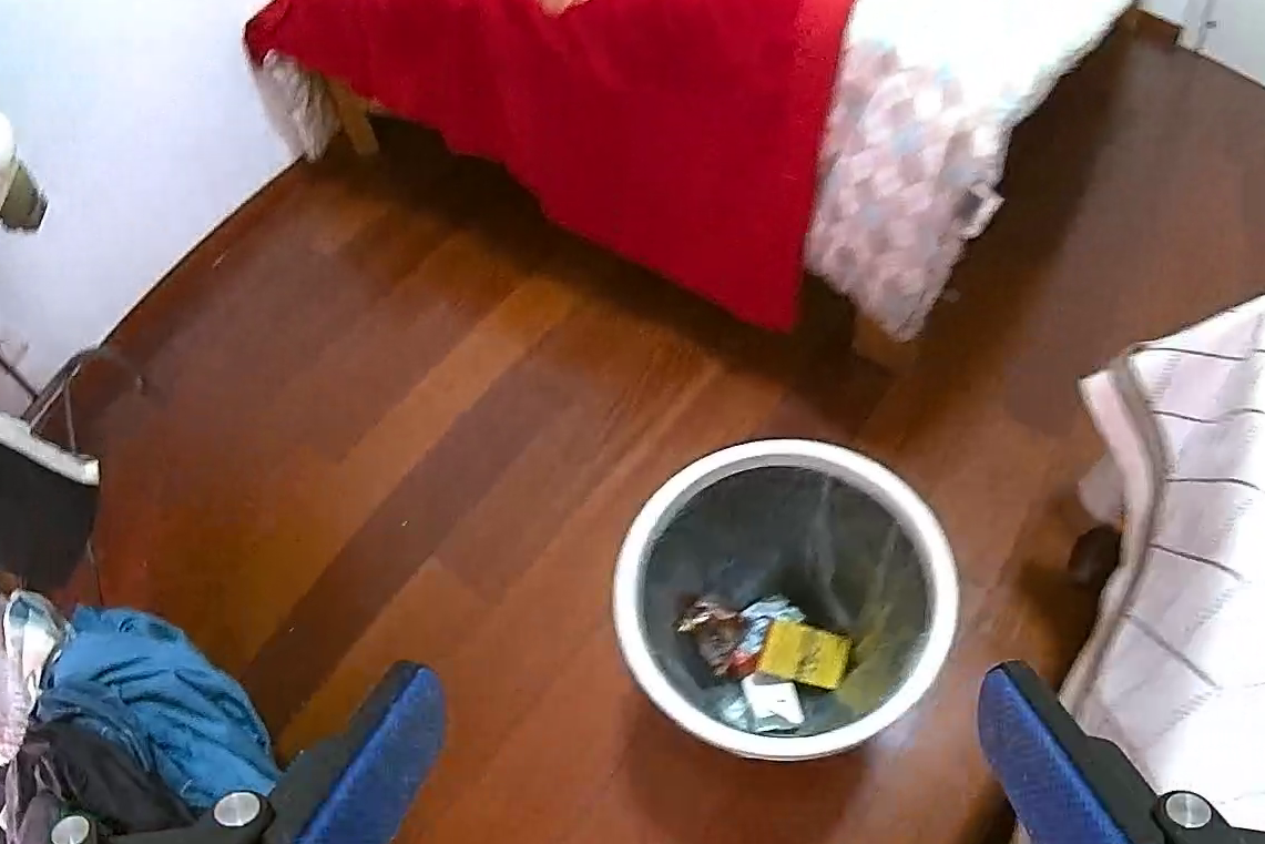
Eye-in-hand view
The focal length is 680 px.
Q1. Relative to the white checked cloth near x=1257, y=518, how far left/right, up/down and forward/back is the blue garment near x=149, y=695, using the camera's directions? Report lengths in inches. Round it.
A1. left by 36, down by 8 and forward by 8

Q2. does moving the yellow packet to the white checked cloth near x=1257, y=518 mean bringing it closer to the camera or farther from the camera?
A2. closer

Q3. Compared to the blue garment near x=149, y=695, does the white round trash bin near x=914, y=540 lie to the left or the right in this wrist-camera image?
A3. right

Q4. If the gripper fingers can only open to 20 in, is the white round trash bin near x=914, y=540 narrow enough to fit between them? True or false?
A4. True

Q5. In camera terms, the target is the yellow packet near x=805, y=653: what left/right, up/down and forward/back move should the white round trash bin near x=914, y=540 make to get there? Report lengths in inches. Round it.
A5. left by 2, down by 5 and forward by 6

